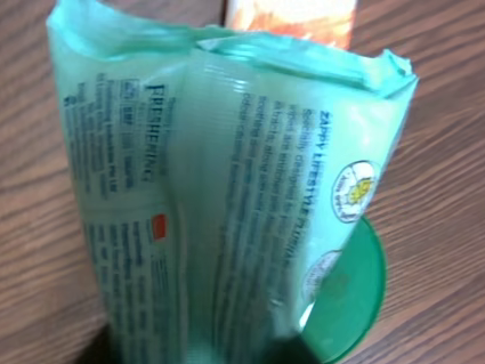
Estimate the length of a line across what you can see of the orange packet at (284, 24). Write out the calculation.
Actual size ≈ 5.3 cm
Edges: (226, 24), (352, 24)
Size in the image = 352 - 226 = 126 px
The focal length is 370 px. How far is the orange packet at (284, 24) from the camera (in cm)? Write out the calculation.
Distance from the camera = focal length · actual size / size in the image = 370 · 5.3 / 126 = 15.6 cm
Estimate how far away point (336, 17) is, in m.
0.155
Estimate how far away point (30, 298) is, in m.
0.199
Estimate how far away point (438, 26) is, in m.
0.185
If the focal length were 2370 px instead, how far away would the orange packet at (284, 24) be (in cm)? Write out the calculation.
Distance from the camera = focal length · actual size / size in the image = 2370 · 5.3 / 126 = 99.7 cm
